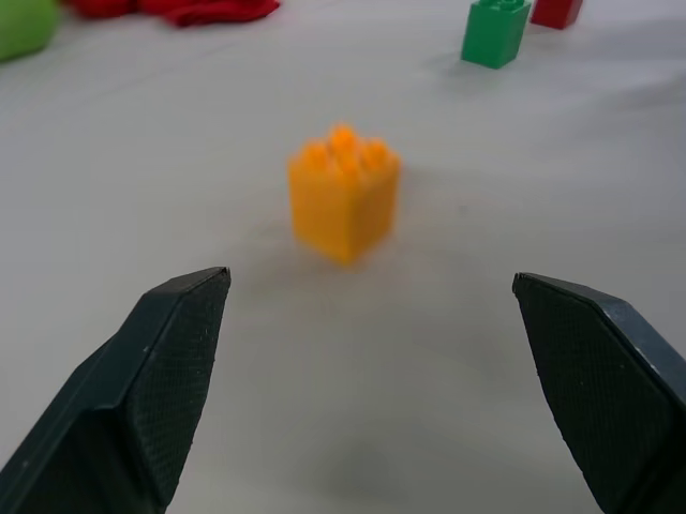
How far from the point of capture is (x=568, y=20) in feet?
1.192

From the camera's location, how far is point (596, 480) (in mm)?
68

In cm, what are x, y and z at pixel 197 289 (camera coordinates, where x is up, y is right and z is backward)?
(-0.6, -2.7, -8.0)

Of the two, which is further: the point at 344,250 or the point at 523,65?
the point at 523,65

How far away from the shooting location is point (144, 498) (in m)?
0.064

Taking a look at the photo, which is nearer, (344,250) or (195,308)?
(195,308)

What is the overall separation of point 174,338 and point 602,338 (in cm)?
7.1

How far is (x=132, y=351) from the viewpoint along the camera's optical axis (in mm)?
63

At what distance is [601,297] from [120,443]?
0.272ft

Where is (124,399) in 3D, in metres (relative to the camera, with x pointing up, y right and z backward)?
(-0.019, -0.029, -0.057)

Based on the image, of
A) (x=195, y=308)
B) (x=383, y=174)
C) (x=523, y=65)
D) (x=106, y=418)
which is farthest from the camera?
(x=523, y=65)

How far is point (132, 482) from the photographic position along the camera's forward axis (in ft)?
0.203

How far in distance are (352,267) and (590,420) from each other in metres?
0.111

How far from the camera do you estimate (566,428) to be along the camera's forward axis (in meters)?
0.077

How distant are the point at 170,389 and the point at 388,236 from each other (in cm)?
12.8

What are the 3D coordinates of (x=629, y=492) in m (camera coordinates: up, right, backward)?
(-0.035, 0.042, -0.062)

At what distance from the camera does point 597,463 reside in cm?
6.8

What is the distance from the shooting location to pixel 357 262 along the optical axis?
0.173 metres

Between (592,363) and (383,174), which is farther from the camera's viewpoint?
(383,174)

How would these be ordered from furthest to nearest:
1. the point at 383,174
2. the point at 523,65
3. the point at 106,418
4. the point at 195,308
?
the point at 523,65
the point at 383,174
the point at 195,308
the point at 106,418

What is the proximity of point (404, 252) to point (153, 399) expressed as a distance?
0.127m

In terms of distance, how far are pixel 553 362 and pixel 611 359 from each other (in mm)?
17

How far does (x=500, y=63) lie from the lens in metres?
0.310
